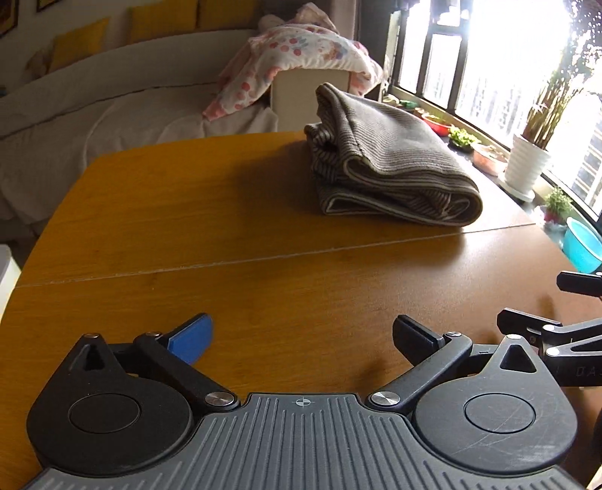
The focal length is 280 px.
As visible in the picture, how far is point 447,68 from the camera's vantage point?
2.327 metres

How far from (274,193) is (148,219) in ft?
0.399

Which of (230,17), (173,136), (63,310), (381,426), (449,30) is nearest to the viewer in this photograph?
(381,426)

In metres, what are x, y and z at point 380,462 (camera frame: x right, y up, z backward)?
(0.015, -0.040, -0.041)

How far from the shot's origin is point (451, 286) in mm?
193

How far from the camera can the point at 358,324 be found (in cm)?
16.5

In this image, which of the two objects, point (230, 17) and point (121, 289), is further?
point (230, 17)

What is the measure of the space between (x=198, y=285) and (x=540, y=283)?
30.3 centimetres

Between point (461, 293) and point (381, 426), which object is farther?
point (461, 293)

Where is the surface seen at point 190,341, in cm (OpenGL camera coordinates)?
(-4.9, -4.0, -11.2)

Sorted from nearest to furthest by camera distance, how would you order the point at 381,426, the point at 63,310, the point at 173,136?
the point at 381,426 → the point at 63,310 → the point at 173,136

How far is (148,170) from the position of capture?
294 mm

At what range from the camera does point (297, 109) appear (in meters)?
0.758

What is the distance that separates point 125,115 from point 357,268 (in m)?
0.962

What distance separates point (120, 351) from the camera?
82mm

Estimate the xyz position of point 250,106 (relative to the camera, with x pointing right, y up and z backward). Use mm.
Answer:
(-148, 412, -728)

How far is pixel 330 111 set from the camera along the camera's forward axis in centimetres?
27.7

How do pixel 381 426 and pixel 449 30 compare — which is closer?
pixel 381 426

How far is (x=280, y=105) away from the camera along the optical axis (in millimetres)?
740

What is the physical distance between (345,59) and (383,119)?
1.762ft

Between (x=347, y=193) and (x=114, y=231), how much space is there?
0.680 feet

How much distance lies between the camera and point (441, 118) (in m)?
2.486

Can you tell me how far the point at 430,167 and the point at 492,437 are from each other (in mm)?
228
